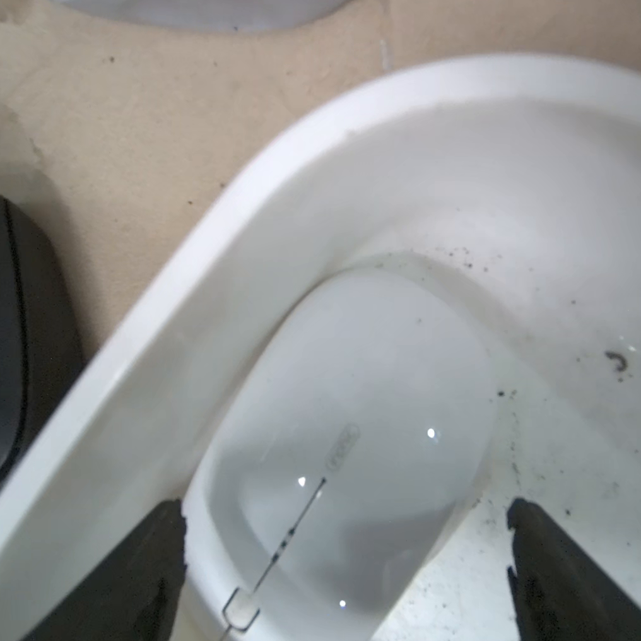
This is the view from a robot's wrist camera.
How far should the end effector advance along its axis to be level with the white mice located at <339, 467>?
6 mm.
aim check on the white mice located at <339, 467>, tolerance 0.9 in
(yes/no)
Yes.
